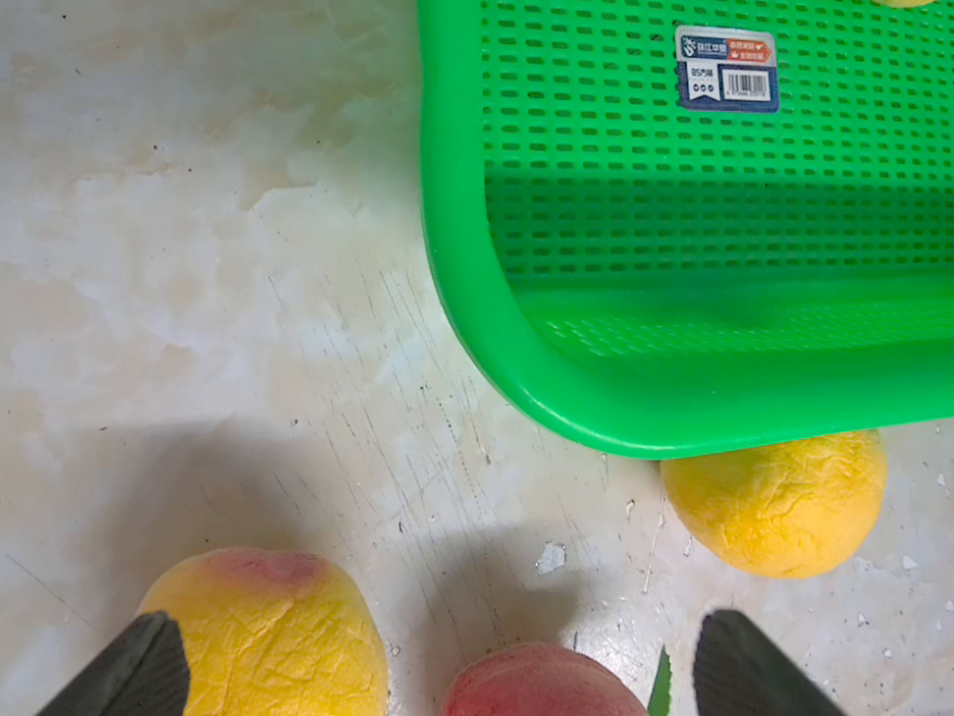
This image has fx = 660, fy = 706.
Measured at the fingertips, my distance to the small label at pixel 725,69 is 26.9cm.
